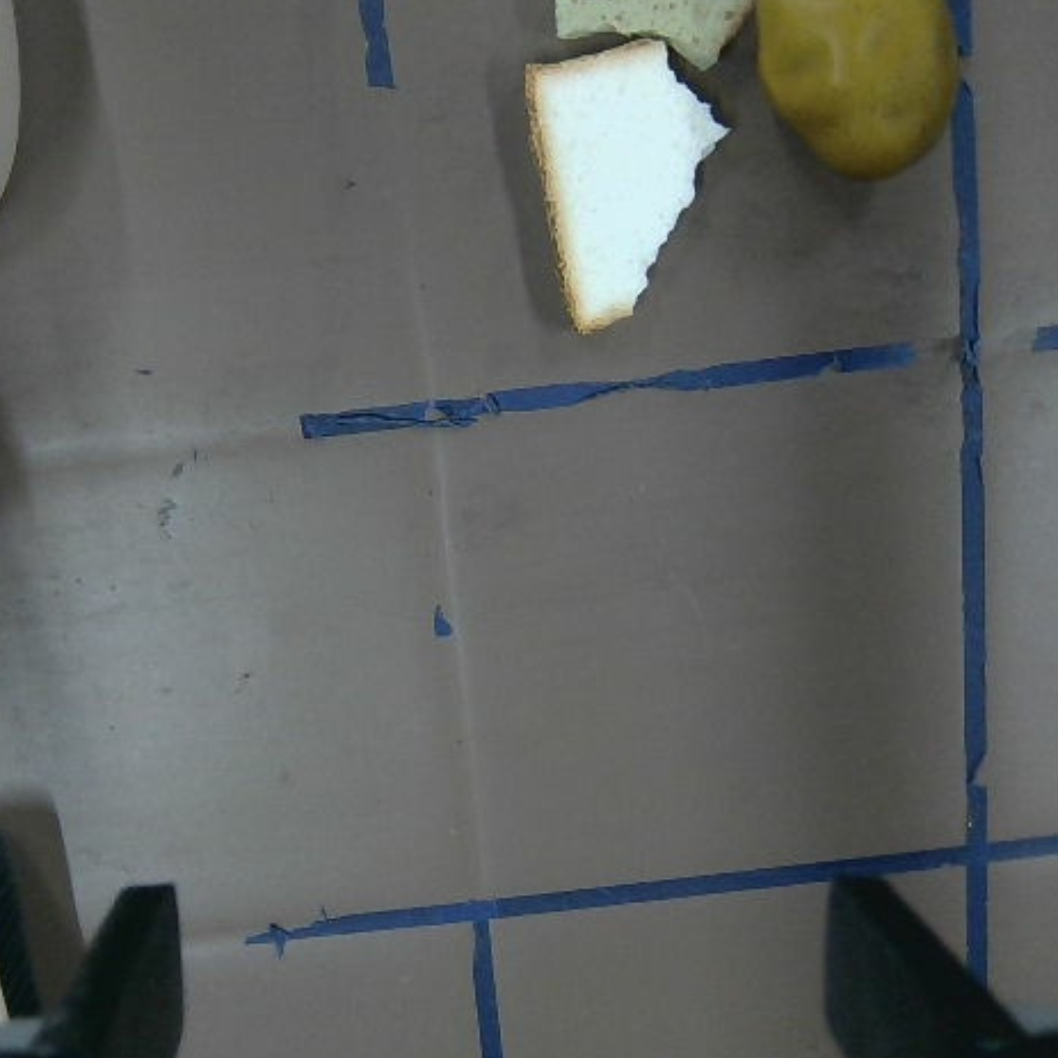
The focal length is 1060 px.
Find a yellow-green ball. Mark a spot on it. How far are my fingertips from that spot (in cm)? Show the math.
Where the fingertips would meet: pixel (497, 907), depth ≈ 16.0 cm
Yellow-green ball: pixel (855, 67), depth ≈ 38.2 cm
Ahead = object depth - fingertip depth = 38.2 - 16.0 = 22.2 cm
Right of the fingertips ≈ 14.6 cm
Down from the fingertips ≈ -22.3 cm
Total distance = sqrt(ahead^2 + right^2 + down^2) = sqrt(22.2^2 + 14.6^2 + (-22.3)^2) = 34.7 cm
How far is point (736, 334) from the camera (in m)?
0.45
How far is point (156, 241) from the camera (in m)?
0.44
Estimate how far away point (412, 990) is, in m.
0.52
